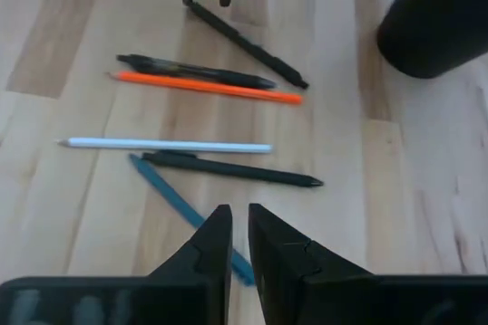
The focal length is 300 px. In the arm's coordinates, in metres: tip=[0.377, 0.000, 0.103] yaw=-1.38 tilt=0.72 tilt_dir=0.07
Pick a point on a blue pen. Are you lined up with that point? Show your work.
Blue pen: pixel (241, 265)
Where the gripper would land if lowered vertically: (207, 242)
Gap right in the image ≈ 0.024 m
Gap up in the image ≈ -0.016 m
Image right, in the arm's axes = (cos(yaw), sin(yaw)) = (cos(-1.38), sin(-1.38)) = (0.190, -0.982)
Image up, in the arm's axes = (-sin(yaw), cos(yaw)) = (0.982, 0.190)
Move = gap right * image right + gap up * image up = 0.024 * (0.190, -0.982) + (-0.016) * (0.982, 0.190) = (-0.011, -0.027) m
Goal = tip + move = (0.377, 0.000) + (-0.011, -0.027) = (0.366, -0.027) m
Distance to move = sqrt((-0.011)^2 + (-0.027)^2) = 0.029 m
Lined up (within 0.02 m)? 0.029 >= 0.02, so no
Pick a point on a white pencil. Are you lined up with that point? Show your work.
White pencil: pixel (76, 142)
Where the gripper would land if lowered vertically: (207, 242)
Gap right in the image ≈ -0.105 m
Gap up in the image ≈ 0.074 m
Image right, in the arm's axes = (cos(yaw), sin(yaw)) = (cos(-1.38), sin(-1.38)) = (0.190, -0.982)
Image up, in the arm's axes = (-sin(yaw), cos(yaw)) = (0.982, 0.190)
Move = gap right * image right + gap up * image up = -0.105 * (0.190, -0.982) + 0.074 * (0.982, 0.190) = (0.053, 0.117) m
Goal = tip + move = (0.377, 0.000) + (0.053, 0.117) = (0.430, 0.117) m
Distance to move = sqrt(0.053^2 + 0.117^2) = 0.128 m
Lined up (within 0.02 m)? 0.128 >= 0.02, so no
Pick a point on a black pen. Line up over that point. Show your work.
Black pen: pixel (179, 160)
Where the gripper would land if lowered vertically: (207, 242)
Gap right in the image ≈ -0.025 m
Gap up in the image ≈ 0.062 m
Image right, in the arm's axes = (cos(yaw), sin(yaw)) = (cos(-1.38), sin(-1.38)) = (0.190, -0.982)
Image up, in the arm's axes = (-sin(yaw), cos(yaw)) = (0.982, 0.190)
Move = gap right * image right + gap up * image up = -0.025 * (0.190, -0.982) + 0.062 * (0.982, 0.190) = (0.056, 0.036) m
Goal = tip + move = (0.377, 0.000) + (0.056, 0.036) = (0.433, 0.036) m
Distance to move = sqrt(0.056^2 + 0.036^2) = 0.067 m
Already lined up (within 0.02 m)? 0.067 >= 0.02, so no
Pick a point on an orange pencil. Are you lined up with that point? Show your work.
Orange pencil: pixel (180, 83)
Where the gripper would land if lowered vertically: (207, 242)
Gap right in the image ≈ -0.026 m
Gap up in the image ≈ 0.134 m
Image right, in the arm's axes = (cos(yaw), sin(yaw)) = (cos(-1.38), sin(-1.38)) = (0.190, -0.982)
Image up, in the arm's axes = (-sin(yaw), cos(yaw)) = (0.982, 0.190)
Move = gap right * image right + gap up * image up = -0.026 * (0.190, -0.982) + 0.134 * (0.982, 0.190) = (0.127, 0.051) m
Goal = tip + move = (0.377, 0.000) + (0.127, 0.051) = (0.504, 0.051) m
Distance to move = sqrt(0.127^2 + 0.051^2) = 0.137 m
Lined up (within 0.02 m)? 0.137 >= 0.02, so no
